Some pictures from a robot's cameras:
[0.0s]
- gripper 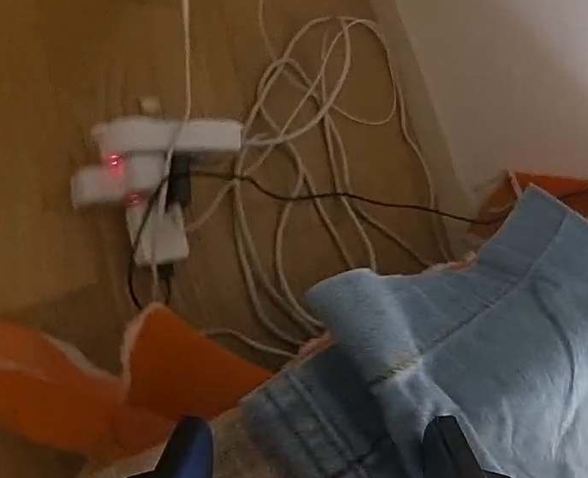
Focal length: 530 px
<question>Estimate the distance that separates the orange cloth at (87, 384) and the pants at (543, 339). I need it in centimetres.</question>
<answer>28.7</answer>
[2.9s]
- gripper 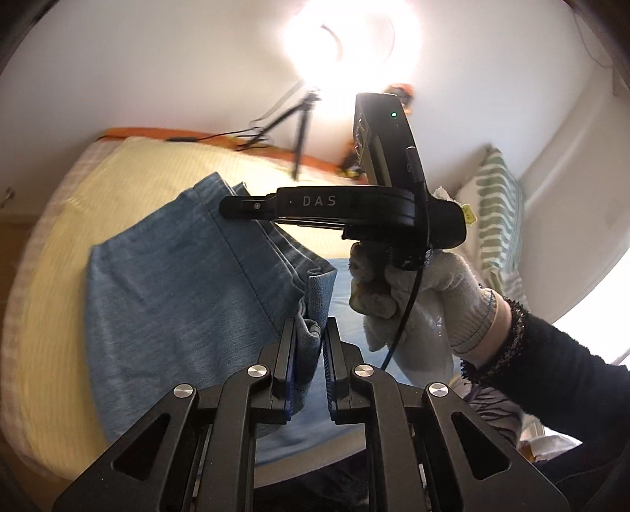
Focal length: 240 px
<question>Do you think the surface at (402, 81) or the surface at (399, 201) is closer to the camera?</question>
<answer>surface at (399, 201)</answer>
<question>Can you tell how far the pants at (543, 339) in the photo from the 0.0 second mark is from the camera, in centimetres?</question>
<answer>19.1</answer>
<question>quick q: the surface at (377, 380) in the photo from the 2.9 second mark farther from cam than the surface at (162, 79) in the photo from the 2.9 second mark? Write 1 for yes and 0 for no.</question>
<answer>0</answer>
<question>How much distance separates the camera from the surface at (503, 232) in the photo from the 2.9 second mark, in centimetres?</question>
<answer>77.4</answer>
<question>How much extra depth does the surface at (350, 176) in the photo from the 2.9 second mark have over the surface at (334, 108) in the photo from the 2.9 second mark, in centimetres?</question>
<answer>12.5</answer>
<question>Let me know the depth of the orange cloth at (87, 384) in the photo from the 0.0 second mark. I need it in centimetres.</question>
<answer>33.4</answer>
